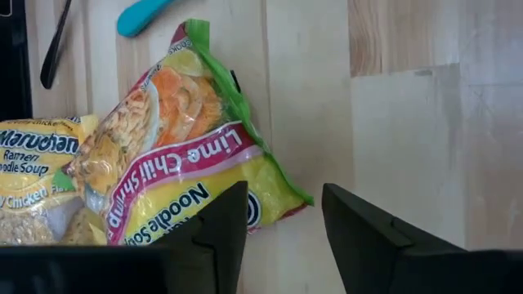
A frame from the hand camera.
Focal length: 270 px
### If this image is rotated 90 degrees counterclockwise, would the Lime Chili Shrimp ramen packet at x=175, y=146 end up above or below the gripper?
below

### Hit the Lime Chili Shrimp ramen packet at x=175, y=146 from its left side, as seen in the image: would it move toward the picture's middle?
yes

